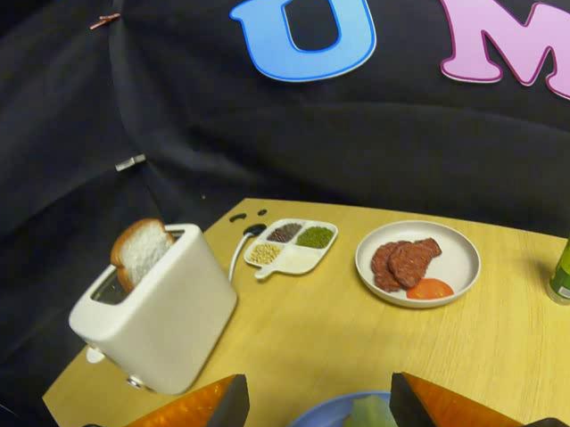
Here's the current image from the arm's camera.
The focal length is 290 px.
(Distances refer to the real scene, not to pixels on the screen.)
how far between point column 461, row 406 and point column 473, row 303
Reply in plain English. roughly 330 millimeters
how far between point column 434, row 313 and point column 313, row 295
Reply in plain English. roughly 184 millimeters
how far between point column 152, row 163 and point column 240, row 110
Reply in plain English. roughly 386 millimeters
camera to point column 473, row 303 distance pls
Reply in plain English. Somewhere near 333 millimeters.
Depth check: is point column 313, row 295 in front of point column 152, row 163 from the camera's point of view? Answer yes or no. Yes.
